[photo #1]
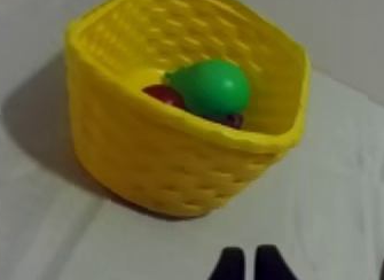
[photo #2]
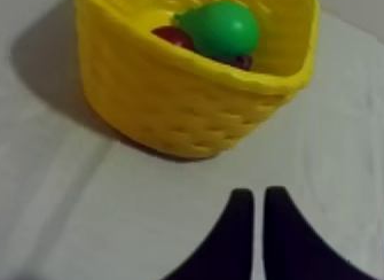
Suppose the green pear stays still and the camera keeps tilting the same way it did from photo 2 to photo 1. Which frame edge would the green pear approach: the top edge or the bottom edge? the bottom edge
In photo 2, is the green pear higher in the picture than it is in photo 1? yes
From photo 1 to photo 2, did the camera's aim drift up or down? down
